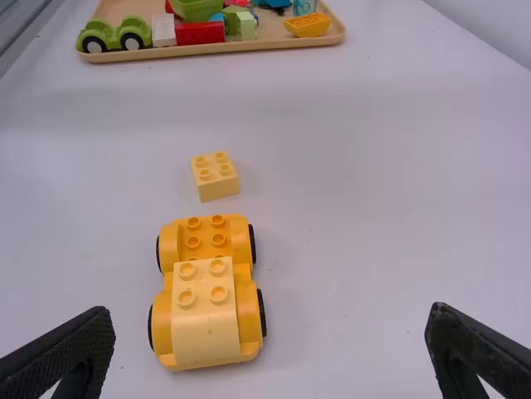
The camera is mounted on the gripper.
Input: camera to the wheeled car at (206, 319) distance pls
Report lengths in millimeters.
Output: Approximately 159 mm.
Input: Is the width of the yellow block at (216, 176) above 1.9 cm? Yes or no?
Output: yes
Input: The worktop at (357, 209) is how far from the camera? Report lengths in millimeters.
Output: 256 mm from the camera.
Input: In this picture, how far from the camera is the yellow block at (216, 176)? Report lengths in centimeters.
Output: Close to 25.4 cm.
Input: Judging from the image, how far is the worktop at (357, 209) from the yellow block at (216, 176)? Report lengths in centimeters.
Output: About 11.3 cm apart.
